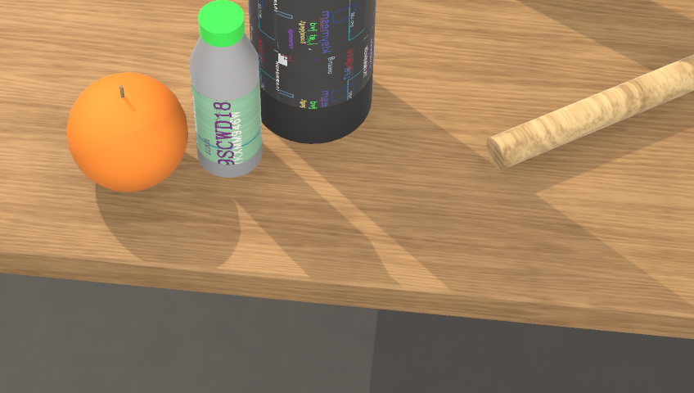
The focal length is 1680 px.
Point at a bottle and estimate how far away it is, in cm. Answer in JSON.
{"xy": [226, 92], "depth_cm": 112.2}
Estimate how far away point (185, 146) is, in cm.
116.7
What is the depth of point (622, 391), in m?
1.896
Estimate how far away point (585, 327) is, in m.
1.156
